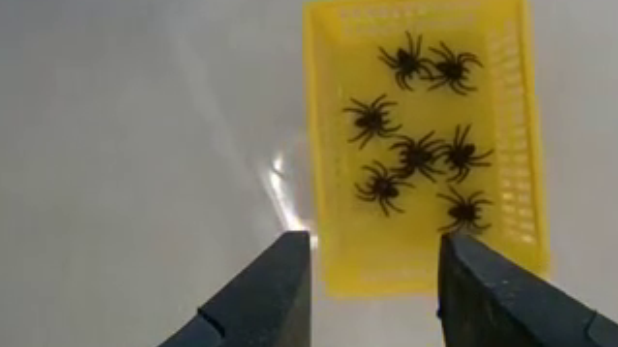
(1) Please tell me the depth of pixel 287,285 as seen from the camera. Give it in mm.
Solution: About 84 mm.
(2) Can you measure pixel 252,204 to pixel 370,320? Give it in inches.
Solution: About 3.9 in.
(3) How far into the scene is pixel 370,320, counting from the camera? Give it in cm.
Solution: About 37.4 cm.
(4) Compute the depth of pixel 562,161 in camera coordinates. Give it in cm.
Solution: About 36.1 cm.
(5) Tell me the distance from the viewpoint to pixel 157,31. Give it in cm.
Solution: About 38.3 cm.
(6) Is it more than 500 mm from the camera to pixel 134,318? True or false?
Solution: False.
